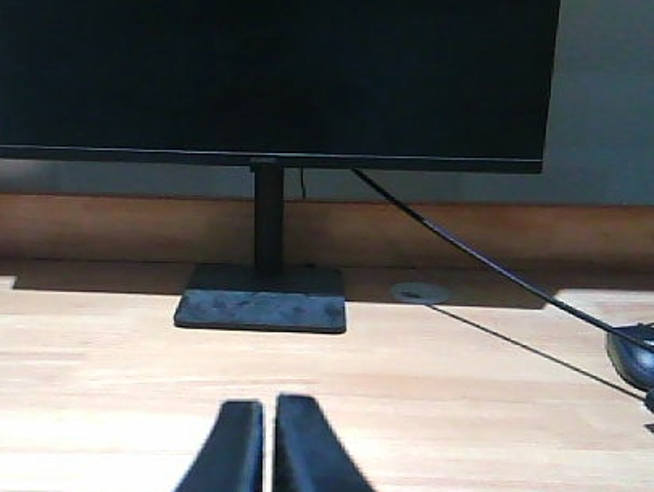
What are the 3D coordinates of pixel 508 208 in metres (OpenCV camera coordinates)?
(0.216, -0.044, 0.978)

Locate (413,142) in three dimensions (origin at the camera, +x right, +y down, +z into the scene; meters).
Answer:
(0.085, -0.103, 0.805)

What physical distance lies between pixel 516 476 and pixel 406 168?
0.341 metres

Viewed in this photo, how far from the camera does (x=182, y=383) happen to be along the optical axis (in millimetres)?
667

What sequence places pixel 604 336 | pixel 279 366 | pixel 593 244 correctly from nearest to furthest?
pixel 279 366 → pixel 604 336 → pixel 593 244

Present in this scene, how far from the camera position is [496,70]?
789mm

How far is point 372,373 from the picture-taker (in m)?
0.704

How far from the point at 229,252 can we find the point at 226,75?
0.248m

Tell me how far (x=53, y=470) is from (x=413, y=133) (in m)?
0.465

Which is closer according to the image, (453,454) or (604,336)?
(453,454)

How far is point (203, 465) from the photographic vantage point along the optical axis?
9.3 cm

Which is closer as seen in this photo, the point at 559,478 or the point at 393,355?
the point at 559,478

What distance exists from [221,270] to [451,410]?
0.360 metres

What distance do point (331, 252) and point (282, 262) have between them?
7.9cm

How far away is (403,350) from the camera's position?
755mm

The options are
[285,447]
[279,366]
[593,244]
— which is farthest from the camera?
[593,244]

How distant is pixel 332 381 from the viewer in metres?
0.687

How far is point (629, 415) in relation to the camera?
26.27 inches

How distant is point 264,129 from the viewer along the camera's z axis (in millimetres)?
800

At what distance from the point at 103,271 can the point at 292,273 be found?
0.220 m

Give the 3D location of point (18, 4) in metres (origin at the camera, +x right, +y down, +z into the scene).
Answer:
(-0.290, -0.227, 0.738)

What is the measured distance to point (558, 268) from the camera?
999mm

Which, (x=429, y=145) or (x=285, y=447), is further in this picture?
(x=429, y=145)
